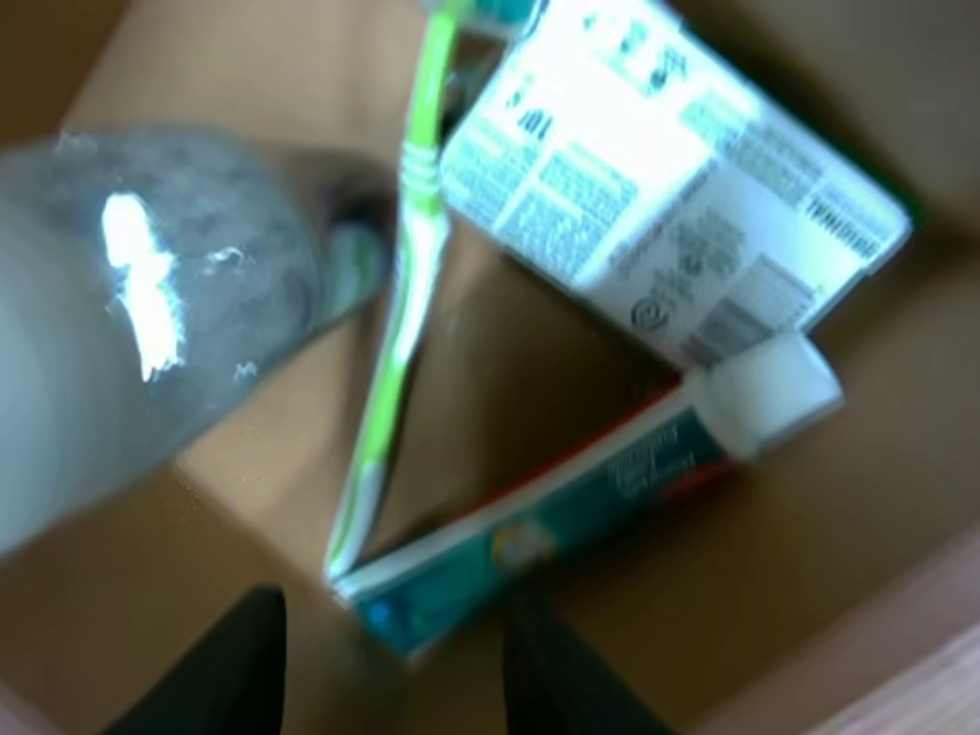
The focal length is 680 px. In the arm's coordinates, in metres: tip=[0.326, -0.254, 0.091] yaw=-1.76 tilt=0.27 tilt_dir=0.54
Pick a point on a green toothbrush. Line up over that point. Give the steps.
Green toothbrush: at (399, 312)
Spot straight below the gripper: (458, 413)
Gap right in the image ≈ -0.015 m
Gap up in the image ≈ 0.029 m
Image right, in the arm's axes = (cos(yaw), sin(yaw)) = (cos(-1.76), sin(-1.76)) = (-0.188, -0.982)
Image up, in the arm's axes = (-sin(yaw), cos(yaw)) = (0.982, -0.188)
Move = gap right · image right + gap up · image up = -0.015 · (-0.188, -0.982) + 0.029 · (0.982, -0.188) = (0.031, 0.009) m
Goal = tip + move = (0.326, -0.254) + (0.031, 0.009) = (0.357, -0.245) m
Length of the move = √(0.031² + 0.009²) = 0.032 m
Lined up before moving (within 0.02 m)? 0.032 ≥ 0.02, so no
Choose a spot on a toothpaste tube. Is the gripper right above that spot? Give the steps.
Toothpaste tube: at (596, 488)
Spot straight below the gripper: (458, 413)
Gap right in the image ≈ 0.035 m
Gap up in the image ≈ -0.010 m
Image right, in the arm's axes = (cos(yaw), sin(yaw)) = (cos(-1.76), sin(-1.76)) = (-0.188, -0.982)
Image up, in the arm's axes = (-sin(yaw), cos(yaw)) = (0.982, -0.188)
Move = gap right · image right + gap up · image up = 0.035 · (-0.188, -0.982) + (-0.010) · (0.982, -0.188) = (-0.016, -0.032) m
Goal = tip + move = (0.326, -0.254) + (-0.016, -0.032) = (0.310, -0.286) m
Length of the move = √((-0.016)² + (-0.032)²) = 0.036 m
Lined up (within 0.02 m)? 0.036 ≥ 0.02, so no
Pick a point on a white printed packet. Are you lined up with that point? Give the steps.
White printed packet: at (665, 179)
Spot straight below the gripper: (458, 413)
Gap right in the image ≈ 0.042 m
Gap up in the image ≈ 0.061 m
Image right, in the arm's axes = (cos(yaw), sin(yaw)) = (cos(-1.76), sin(-1.76)) = (-0.188, -0.982)
Image up, in the arm's axes = (-sin(yaw), cos(yaw)) = (0.982, -0.188)
Move = gap right · image right + gap up · image up = 0.042 · (-0.188, -0.982) + 0.061 · (0.982, -0.188) = (0.052, -0.053) m
Goal = tip + move = (0.326, -0.254) + (0.052, -0.053) = (0.378, -0.307) m
Length of the move = √(0.052² + (-0.053)²) = 0.074 m
Lined up (within 0.02 m)? 0.074 ≥ 0.02, so no
